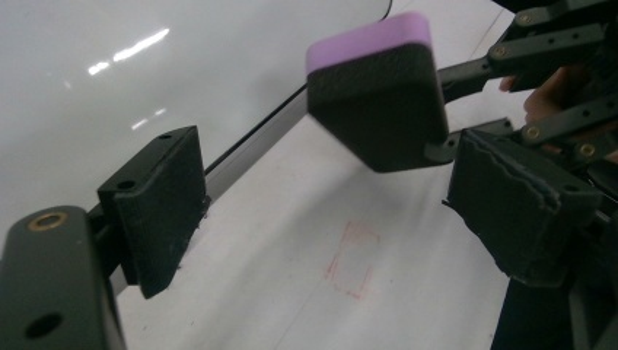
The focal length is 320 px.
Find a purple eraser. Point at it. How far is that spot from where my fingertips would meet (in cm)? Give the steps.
Where the fingertips would meet: pixel (323, 161), depth ≈ 10.8 cm
Purple eraser: pixel (403, 29), depth ≈ 11.2 cm
Ahead = object depth - fingertip depth = 11.2 - 10.8 = 0.4 cm
Right of the fingertips ≈ 2.9 cm
Down from the fingertips ≈ -4.7 cm
Distance = sqrt(ahead^2 + right^2 + down^2) = sqrt(0.4^2 + 2.9^2 + (-4.7)^2) = 5.5 cm
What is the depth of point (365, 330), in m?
0.181
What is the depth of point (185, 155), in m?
0.089
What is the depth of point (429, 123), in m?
0.136
